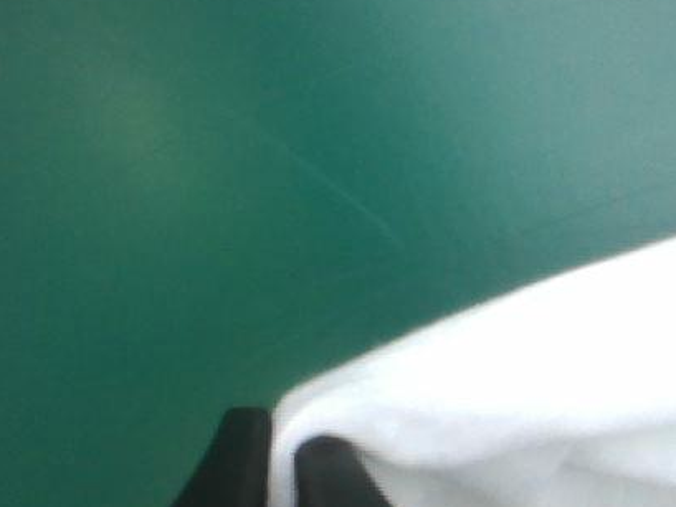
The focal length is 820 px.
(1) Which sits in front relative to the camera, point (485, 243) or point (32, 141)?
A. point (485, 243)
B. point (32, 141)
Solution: A. point (485, 243)
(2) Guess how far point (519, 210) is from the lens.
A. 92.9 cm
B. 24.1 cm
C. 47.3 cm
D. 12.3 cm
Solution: B. 24.1 cm
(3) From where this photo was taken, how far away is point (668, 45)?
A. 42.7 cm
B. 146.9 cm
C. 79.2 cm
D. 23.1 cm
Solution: D. 23.1 cm
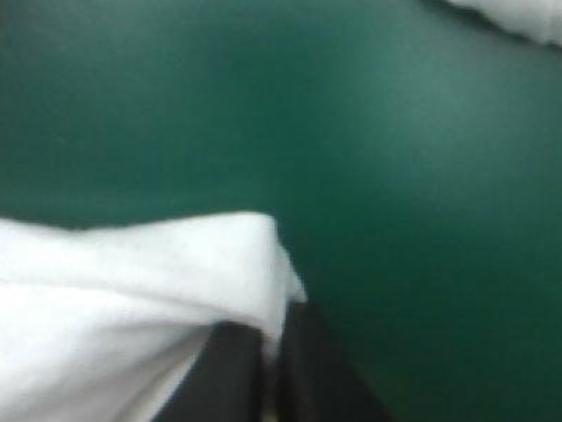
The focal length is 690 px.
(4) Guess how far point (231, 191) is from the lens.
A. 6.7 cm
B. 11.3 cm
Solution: B. 11.3 cm
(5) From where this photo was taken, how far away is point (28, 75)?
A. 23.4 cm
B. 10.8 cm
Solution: B. 10.8 cm
